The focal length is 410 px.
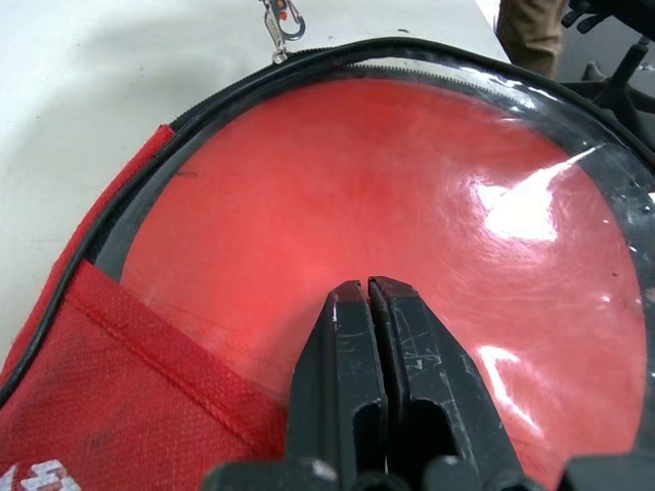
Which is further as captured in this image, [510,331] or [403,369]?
[510,331]

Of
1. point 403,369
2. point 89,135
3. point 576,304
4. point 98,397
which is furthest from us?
point 89,135

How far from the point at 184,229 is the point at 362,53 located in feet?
0.317

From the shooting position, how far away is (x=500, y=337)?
0.355ft

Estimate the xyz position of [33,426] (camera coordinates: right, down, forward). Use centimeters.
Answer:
(-6.2, 3.7, 8.3)

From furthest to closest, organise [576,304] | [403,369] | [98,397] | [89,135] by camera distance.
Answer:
1. [89,135]
2. [576,304]
3. [98,397]
4. [403,369]

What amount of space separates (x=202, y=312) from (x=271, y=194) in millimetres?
42

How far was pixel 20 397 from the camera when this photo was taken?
8.7 cm

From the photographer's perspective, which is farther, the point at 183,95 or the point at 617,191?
the point at 183,95

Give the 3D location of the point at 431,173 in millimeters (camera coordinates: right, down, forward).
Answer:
(34, -26, 136)

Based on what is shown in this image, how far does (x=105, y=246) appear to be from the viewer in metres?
0.108

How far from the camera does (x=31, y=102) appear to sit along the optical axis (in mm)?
173

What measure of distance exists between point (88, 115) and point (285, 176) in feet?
0.343

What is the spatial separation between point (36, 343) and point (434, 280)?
101 mm

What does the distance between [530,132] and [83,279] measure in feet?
0.510

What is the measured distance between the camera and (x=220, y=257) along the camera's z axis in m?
0.110

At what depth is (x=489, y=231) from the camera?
0.126 meters

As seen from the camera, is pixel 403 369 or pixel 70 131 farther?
pixel 70 131

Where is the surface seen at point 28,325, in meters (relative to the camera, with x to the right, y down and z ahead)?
(-0.071, 0.018, 0.094)

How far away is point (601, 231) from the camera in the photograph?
131mm

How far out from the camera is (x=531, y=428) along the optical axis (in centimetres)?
9.8

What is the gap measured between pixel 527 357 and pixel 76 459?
0.108 m

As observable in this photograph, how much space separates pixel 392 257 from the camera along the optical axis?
0.384 ft
